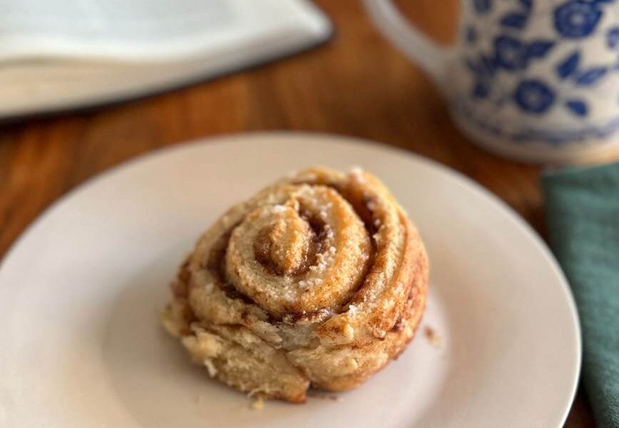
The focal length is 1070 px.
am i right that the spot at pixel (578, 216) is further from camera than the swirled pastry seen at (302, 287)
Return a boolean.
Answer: true
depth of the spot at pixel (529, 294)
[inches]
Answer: 15.2 in
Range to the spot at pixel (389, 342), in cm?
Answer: 35.6 cm
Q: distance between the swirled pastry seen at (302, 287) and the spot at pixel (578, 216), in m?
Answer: 0.134 m
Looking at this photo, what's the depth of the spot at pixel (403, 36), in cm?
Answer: 50.2 cm
